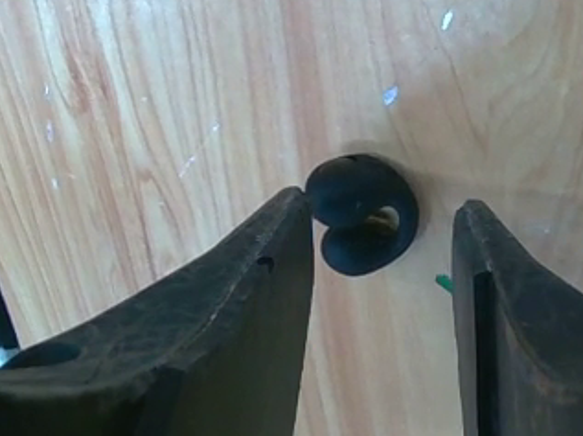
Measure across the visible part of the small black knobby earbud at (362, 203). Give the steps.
Actual span ~ 2.5 cm
Endpoints: (351, 156), (379, 268)
Span in the image = sqrt((379 - 351)**2 + (268 - 156)**2) = 115 px
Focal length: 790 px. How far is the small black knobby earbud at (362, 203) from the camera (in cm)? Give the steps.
Depth = focal length * actual span / span in the image = 790 * 2.5 / 115 = 17.2 cm
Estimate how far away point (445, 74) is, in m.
0.154
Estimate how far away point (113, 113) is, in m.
0.197
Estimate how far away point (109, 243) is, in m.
0.216
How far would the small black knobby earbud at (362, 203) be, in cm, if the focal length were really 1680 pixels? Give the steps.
Depth = focal length * actual span / span in the image = 1680 * 2.5 / 115 = 36.5 cm
